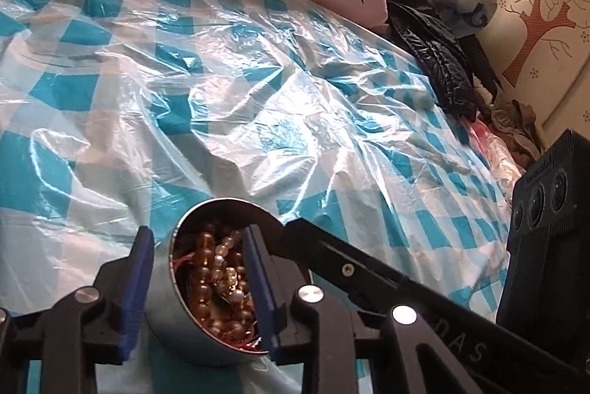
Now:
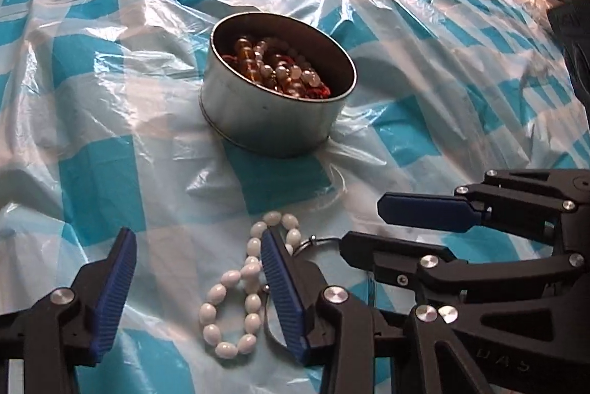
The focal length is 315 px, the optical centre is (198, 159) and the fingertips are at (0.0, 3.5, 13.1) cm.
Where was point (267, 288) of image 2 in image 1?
out of view
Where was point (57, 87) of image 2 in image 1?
out of view
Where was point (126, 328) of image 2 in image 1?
out of view
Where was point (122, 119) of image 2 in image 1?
[46, 294]
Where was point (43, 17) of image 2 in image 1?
[7, 82]
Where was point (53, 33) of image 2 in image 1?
[6, 121]
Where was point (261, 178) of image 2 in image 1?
[177, 387]
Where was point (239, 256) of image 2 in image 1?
out of view
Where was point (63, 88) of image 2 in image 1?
out of view
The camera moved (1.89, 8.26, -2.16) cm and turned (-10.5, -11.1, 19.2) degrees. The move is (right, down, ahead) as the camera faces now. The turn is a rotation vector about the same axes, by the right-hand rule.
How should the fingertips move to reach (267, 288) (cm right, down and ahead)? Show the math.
Match in image 1: out of view, so can't triangulate
Depth by eye ≈ 13.9 cm
Right of the camera ≈ 3.3 cm
Down from the camera ≈ 6.1 cm
From the fingertips = (right, down, depth) − fingertips = (3.3, 6.1, 13.9) − (0.0, 3.5, 13.1) = (3.3, 2.6, 0.8) cm
Would the fingertips close on that exact spot? no
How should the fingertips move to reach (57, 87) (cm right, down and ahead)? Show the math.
Match in image 1: out of view, so can't triangulate
Depth by eye ≈ 19.8 cm
Right of the camera ≈ -9.8 cm
Down from the camera ≈ -5.0 cm
From the fingertips = (right, down, depth) − fingertips = (-9.8, -5.0, 19.8) − (0.0, 3.5, 13.1) = (-9.8, -8.5, 6.7) cm
Would the fingertips close on that exact spot? no
